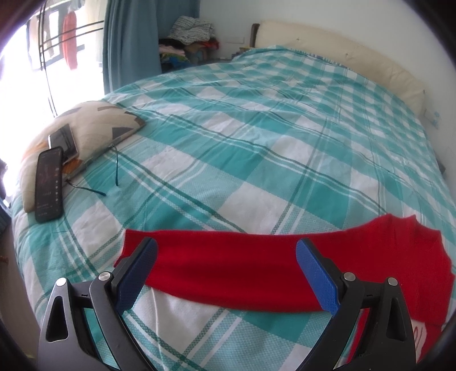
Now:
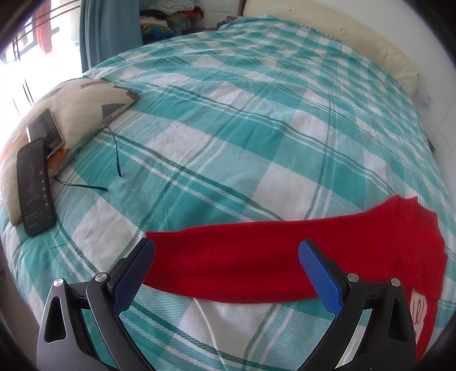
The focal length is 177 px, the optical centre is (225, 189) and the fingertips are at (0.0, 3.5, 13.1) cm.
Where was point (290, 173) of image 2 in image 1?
[261, 192]
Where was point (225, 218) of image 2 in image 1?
[192, 225]
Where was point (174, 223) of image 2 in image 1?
[149, 225]
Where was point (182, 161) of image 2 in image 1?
[166, 178]
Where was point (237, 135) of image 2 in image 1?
[218, 158]
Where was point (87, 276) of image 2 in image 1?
[75, 257]
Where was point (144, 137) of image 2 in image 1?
[142, 157]
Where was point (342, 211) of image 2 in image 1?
[315, 229]
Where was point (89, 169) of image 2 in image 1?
[95, 178]
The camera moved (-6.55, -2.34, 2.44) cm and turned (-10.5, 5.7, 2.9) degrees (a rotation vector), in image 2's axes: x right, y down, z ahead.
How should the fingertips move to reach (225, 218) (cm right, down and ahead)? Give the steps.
Same point in image 1: (192, 225)
Lens distortion: small
Without the rotation = (192, 225) rotated by (10.5, -5.7, -2.9) degrees = (175, 195)
Parallax in x = 175 − 225 = -50 px
Pixels from centre = 175 − 225 = -50 px
Depth = (focal length × move right − pixels from centre × move ahead) ÷ parallax = (177 × (-6.55) − (-50) × 2.44) ÷ (-50) = (-1159.35 − (-122)) ÷ (-50) = -1037.35 ÷ (-50) = 20.7 cm
Right of the camera = (x − centre x) × depth ÷ focal length = (225 − 225) × 20.7 ÷ 177 = 0.0 cm
Down from the camera = (y − centre y) × depth ÷ focal length = (218 − 189) × 20.7 ÷ 177 = 3.4 cm
Offset = (right, down, depth) − fingertips = (0.0, 3.4, 20.7) − (0.0, 3.5, 13.1) = (0.0, -0.1, 7.6) cm
Between the fingers? no
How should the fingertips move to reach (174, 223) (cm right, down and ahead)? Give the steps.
Same point in image 1: (149, 225)
Lens distortion: too large to triangulate
Depth ≈ 19.1 cm
Right of the camera ≈ -5.8 cm
Down from the camera ≈ 3.8 cm
Offset = (right, down, depth) − fingertips = (-5.8, 3.8, 19.1) − (0.0, 3.5, 13.1) = (-5.8, 0.3, 6.0) cm
Between the fingers? no
